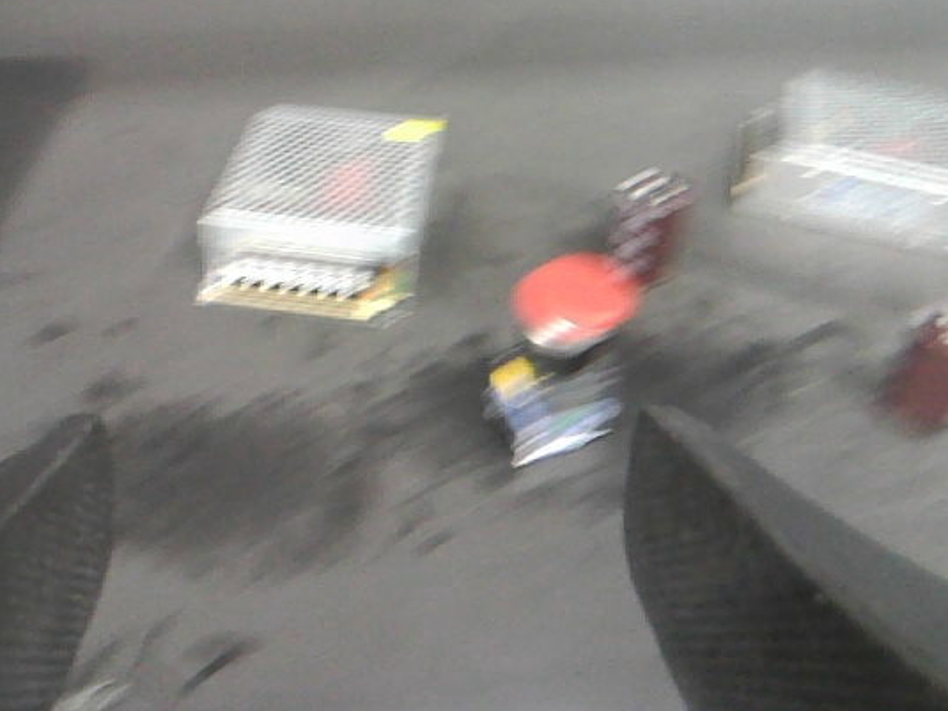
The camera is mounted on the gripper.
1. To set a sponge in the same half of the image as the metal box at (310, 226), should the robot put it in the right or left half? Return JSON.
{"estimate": "left"}
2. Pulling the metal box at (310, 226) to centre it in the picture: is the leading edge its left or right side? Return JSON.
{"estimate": "right"}
